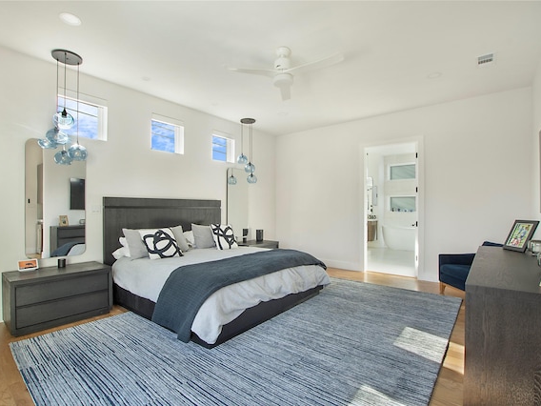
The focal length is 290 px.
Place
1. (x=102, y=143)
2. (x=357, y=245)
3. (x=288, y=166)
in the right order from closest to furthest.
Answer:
1. (x=102, y=143)
2. (x=357, y=245)
3. (x=288, y=166)

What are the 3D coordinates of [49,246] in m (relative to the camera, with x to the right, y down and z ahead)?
(-2.67, 0.52, 3.41)

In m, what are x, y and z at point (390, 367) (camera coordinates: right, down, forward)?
(0.95, 1.30, 2.32)

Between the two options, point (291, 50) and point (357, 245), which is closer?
point (291, 50)

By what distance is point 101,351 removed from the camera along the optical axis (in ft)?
8.19

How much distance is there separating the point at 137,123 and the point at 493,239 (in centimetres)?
575

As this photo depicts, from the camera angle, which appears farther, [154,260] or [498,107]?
[498,107]

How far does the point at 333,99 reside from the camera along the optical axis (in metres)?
4.71

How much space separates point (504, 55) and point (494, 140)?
1549 mm

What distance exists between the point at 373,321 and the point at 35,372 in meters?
3.12

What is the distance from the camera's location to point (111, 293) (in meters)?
3.46

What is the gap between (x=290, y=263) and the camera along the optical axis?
12.0 ft

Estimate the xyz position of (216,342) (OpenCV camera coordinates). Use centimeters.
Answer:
(-49, 127, 262)

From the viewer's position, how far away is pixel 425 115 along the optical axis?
5160mm

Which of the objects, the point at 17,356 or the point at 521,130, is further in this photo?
the point at 521,130

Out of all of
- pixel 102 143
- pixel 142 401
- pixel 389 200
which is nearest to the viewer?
pixel 142 401

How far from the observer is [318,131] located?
6.44 meters

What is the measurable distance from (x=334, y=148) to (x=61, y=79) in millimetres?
4802

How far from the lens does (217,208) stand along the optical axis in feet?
18.2

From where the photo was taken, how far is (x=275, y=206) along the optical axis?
7124 mm

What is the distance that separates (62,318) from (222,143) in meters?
3.97

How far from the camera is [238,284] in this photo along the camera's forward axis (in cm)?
290

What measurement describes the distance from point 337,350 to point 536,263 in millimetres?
1653
